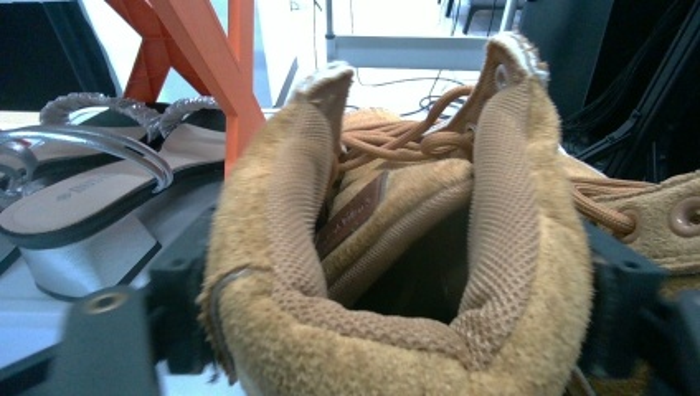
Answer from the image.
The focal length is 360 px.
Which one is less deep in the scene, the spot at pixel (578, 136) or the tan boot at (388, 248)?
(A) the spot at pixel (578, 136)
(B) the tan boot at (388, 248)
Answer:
(B)
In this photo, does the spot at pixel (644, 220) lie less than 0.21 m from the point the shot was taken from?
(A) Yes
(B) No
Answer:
(A)
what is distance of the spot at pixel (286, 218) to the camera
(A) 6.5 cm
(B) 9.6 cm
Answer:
(A)
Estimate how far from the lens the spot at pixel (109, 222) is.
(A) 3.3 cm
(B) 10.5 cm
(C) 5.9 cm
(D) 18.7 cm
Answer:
(D)
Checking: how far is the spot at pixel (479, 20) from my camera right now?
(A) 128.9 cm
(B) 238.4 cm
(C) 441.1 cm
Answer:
(B)
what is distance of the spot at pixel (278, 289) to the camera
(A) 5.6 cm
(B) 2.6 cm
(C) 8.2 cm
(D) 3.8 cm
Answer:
(A)
